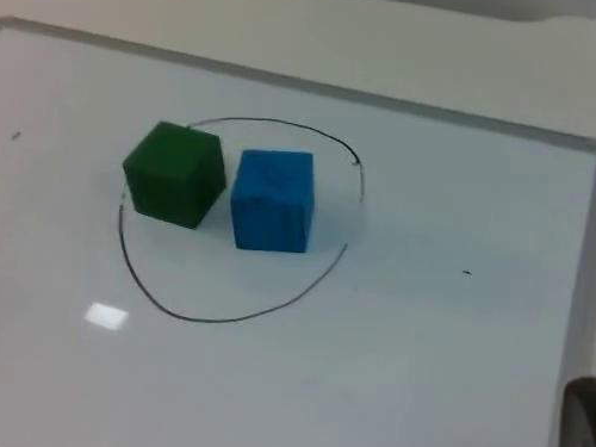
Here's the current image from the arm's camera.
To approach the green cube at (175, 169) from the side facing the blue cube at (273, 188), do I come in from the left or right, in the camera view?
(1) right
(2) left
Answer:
1
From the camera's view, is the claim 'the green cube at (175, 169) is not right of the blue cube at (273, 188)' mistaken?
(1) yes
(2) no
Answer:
2
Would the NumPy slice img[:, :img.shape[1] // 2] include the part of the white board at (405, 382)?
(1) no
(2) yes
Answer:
1
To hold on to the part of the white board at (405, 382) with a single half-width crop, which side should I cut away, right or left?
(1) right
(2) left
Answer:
2
